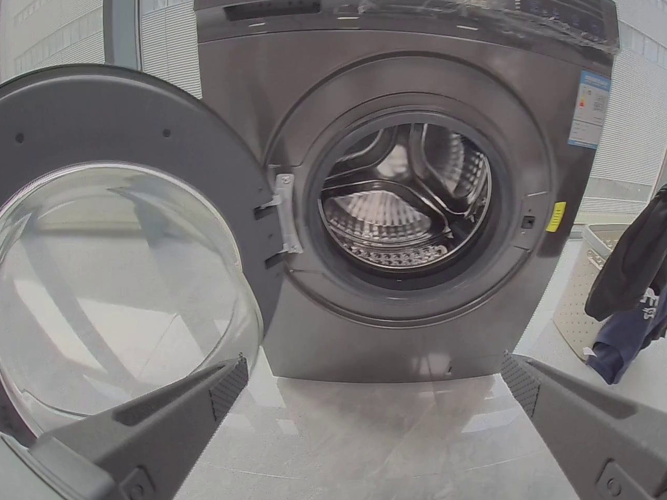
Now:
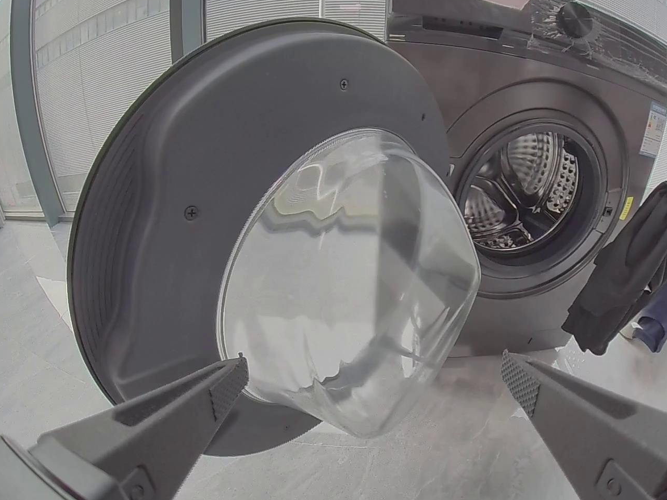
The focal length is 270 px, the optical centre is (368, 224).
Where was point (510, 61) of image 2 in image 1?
[339, 37]
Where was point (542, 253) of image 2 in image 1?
[445, 274]
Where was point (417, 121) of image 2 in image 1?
[154, 140]
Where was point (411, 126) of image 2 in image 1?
[143, 148]
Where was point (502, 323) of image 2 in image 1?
[407, 351]
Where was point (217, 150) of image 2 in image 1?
out of view
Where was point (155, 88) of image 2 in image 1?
moved
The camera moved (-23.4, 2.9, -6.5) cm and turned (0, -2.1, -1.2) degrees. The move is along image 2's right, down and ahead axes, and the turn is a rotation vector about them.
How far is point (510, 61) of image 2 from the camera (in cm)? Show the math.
Same point in image 1: (339, 37)
Lens distortion: too large to triangulate
Depth: about 34.2 cm
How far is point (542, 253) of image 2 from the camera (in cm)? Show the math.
Same point in image 1: (445, 274)
Lens distortion: too large to triangulate
Depth: about 54.4 cm
